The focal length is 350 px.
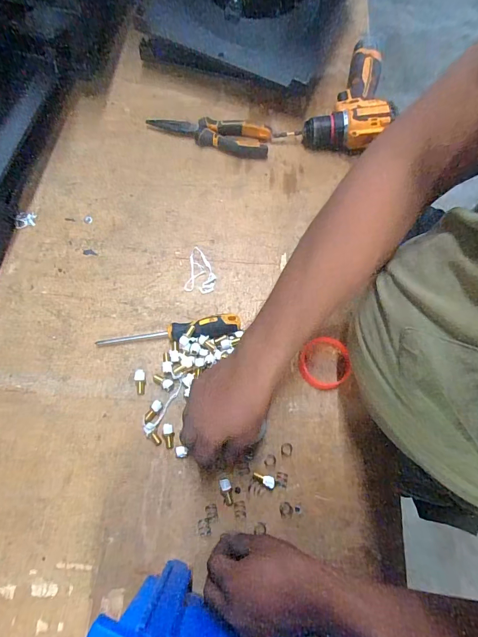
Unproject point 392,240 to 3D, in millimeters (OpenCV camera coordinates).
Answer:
(140, -71, 319)

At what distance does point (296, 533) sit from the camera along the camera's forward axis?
16.56 inches

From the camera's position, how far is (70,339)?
1.585 feet

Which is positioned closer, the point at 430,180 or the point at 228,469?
the point at 430,180

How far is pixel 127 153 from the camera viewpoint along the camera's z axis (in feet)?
1.90

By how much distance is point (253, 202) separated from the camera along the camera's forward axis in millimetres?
563

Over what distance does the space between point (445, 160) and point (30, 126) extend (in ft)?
1.91

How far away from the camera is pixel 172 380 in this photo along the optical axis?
462mm

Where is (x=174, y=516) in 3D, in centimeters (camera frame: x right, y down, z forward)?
(-7.8, 23.8, 42.2)

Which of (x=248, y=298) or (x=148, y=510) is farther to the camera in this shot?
(x=248, y=298)

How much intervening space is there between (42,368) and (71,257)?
165 millimetres

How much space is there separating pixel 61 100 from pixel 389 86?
1.93m

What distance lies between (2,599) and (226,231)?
535 mm

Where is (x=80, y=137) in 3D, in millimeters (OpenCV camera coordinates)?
(-265, -301, 584)

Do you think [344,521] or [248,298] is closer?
[344,521]

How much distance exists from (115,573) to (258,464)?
20.1 centimetres

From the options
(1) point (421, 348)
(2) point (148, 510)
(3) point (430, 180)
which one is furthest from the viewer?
(2) point (148, 510)

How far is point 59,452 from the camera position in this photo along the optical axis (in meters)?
0.44

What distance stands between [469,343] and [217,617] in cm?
33.3

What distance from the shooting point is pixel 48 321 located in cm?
49.0

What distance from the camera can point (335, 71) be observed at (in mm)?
656

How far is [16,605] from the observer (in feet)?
1.28

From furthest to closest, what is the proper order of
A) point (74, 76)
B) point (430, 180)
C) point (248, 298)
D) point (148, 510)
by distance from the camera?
point (74, 76), point (248, 298), point (148, 510), point (430, 180)
